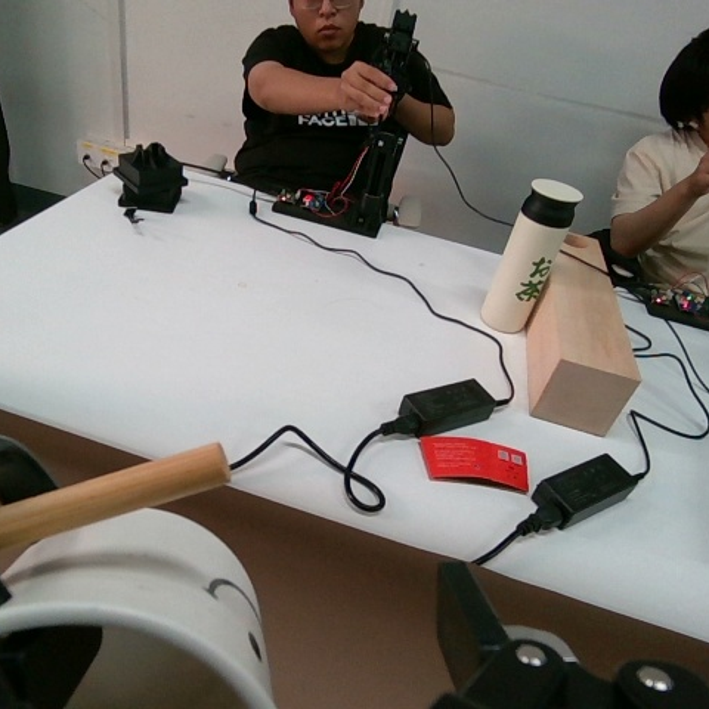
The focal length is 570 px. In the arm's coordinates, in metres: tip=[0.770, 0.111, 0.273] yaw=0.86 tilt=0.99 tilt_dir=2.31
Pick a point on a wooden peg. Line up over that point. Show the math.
Wooden peg: pixel (102, 494)
Spot straight below the gripper: below the image
Offset right in the image ≈ -0.042 m
Offset up in the image ≈ -0.010 m (as if seen from straight overhead; perspective puts the point's pixel above the landing spot)
Image right, in the arm's axes = (cos(yaw), sin(yaw)) = (cos(0.86), sin(0.86)) = (0.652, 0.758)
Image up, in the arm's axes = (-sin(yaw), cos(yaw)) = (-0.758, 0.652)
Move = offset right × image right + offset up × image up = -0.042 × (0.652, 0.758) + (-0.010) × (-0.758, 0.652) = (-0.020, -0.038) m
Target = tip + move = (0.770, 0.111) + (-0.020, -0.038) = (0.750, 0.073) m
Length of the move = √((-0.020)² + (-0.038)²) = 0.043 m
Lined up before the move (within 0.02 m)? 0.043 ≥ 0.02, so no
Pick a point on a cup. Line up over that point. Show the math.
Cup: pixel (133, 590)
Spot straight below the gripper: below the image
Offset right in the image ≈ -0.033 m
Offset up in the image ≈ -0.023 m (as if seen from straight overhead; perspective puts the point's pixel above the landing spot)
Image right, in the arm's axes = (cos(yaw), sin(yaw)) = (cos(0.86), sin(0.86)) = (0.652, 0.758)
Image up, in the arm's axes = (-sin(yaw), cos(yaw)) = (-0.758, 0.652)
Move = offset right × image right + offset up × image up = -0.033 × (0.652, 0.758) + (-0.023) × (-0.758, 0.652) = (-0.004, -0.040) m
Target = tip + move = (0.770, 0.111) + (-0.004, -0.040) = (0.766, 0.071) m
Length of the move = √((-0.004)² + (-0.040)²) = 0.040 m
Lined up before the move (within 0.02 m)? 0.040 ≥ 0.02, so no
